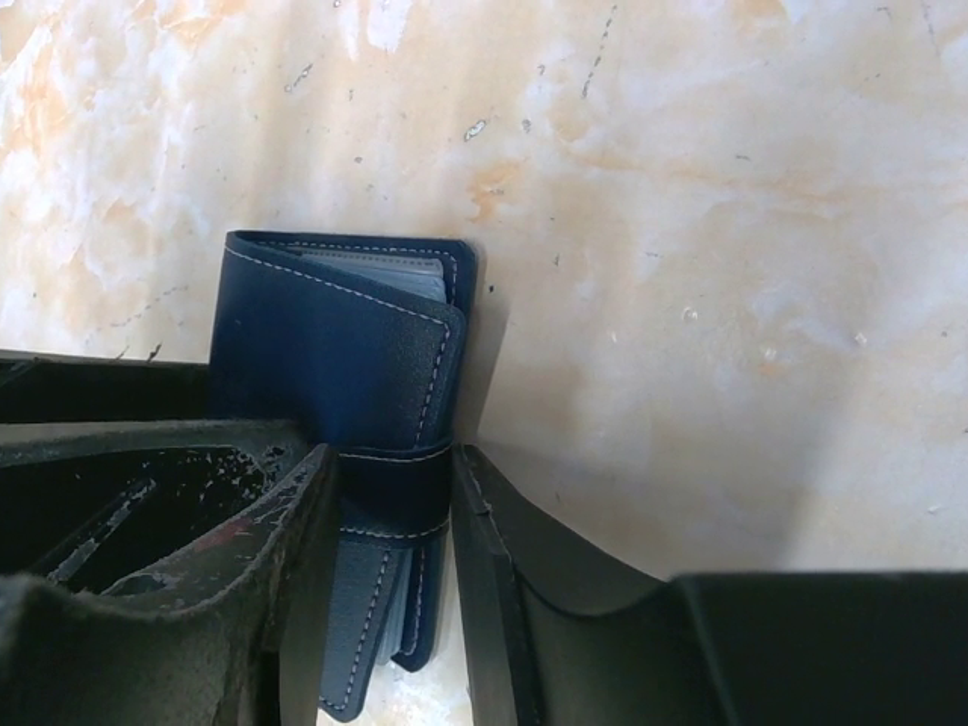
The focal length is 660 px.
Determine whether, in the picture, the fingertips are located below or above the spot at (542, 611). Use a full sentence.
The fingertips appear above the spot at (542, 611) in the picture.

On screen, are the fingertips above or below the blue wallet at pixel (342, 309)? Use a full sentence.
In the photo, the fingertips are below the blue wallet at pixel (342, 309).

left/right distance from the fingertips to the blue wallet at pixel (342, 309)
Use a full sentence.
The sideways correction needed to align the end effector with the blue wallet at pixel (342, 309) is 0.5 in to the left.

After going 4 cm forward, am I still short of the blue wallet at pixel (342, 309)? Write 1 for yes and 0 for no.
0

